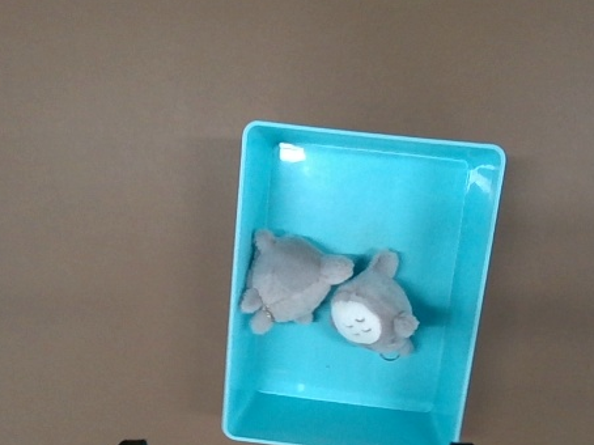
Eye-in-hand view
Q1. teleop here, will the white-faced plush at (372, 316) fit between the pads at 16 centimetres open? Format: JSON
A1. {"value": true}

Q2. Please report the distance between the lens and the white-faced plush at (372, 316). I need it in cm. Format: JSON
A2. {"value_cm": 51.8}

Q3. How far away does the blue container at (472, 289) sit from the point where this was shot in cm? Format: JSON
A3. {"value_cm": 50.5}

